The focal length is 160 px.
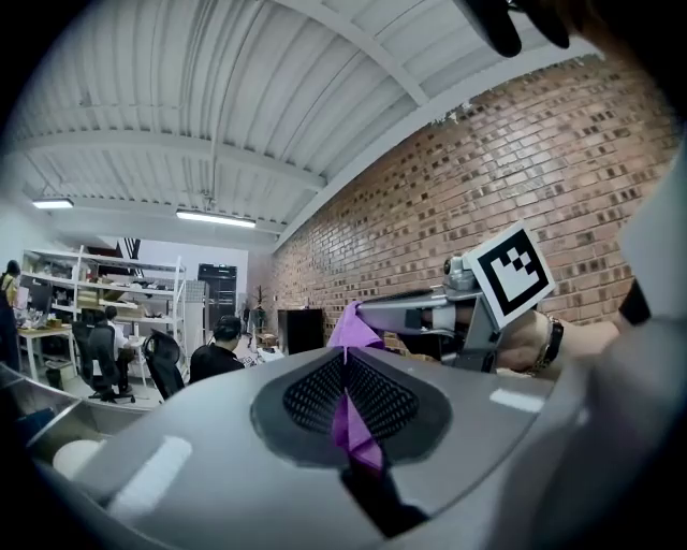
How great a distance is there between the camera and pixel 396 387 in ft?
0.192

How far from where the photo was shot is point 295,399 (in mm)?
58

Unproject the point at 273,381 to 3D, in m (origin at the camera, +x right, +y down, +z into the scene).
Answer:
(-0.030, 0.049, 0.058)

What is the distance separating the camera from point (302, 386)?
6.3 centimetres

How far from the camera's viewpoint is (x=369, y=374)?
2.95 inches

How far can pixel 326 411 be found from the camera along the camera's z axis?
76 mm

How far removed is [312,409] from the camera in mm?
66

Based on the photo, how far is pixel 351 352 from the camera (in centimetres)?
9.2

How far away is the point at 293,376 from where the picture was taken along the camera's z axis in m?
0.064

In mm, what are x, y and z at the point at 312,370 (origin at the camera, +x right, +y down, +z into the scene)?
(-15, 50, 71)

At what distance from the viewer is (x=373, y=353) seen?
0.287 ft

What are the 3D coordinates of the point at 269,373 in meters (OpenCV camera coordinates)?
(-0.034, 0.049, 0.064)
